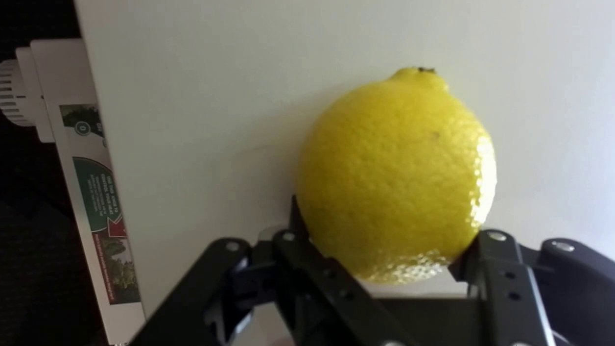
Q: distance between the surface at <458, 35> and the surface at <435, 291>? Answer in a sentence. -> A string stretched from the surface at <458, 35> to the surface at <435, 291> would measure 12.4 cm.
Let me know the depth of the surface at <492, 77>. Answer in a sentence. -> In camera coordinates, the surface at <492, 77> has a depth of 15.5 cm.
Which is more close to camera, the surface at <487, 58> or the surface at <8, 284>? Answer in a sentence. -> Of the surface at <487, 58> and the surface at <8, 284>, the one in front from the camera's view is the surface at <487, 58>.
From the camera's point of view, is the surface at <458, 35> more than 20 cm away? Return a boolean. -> false
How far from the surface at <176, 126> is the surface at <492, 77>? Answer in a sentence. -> The actual distance between the surface at <492, 77> and the surface at <176, 126> is close to 13.5 cm.
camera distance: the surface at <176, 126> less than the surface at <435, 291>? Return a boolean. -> true
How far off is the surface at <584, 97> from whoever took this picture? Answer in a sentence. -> The surface at <584, 97> is at a depth of 16.3 cm.
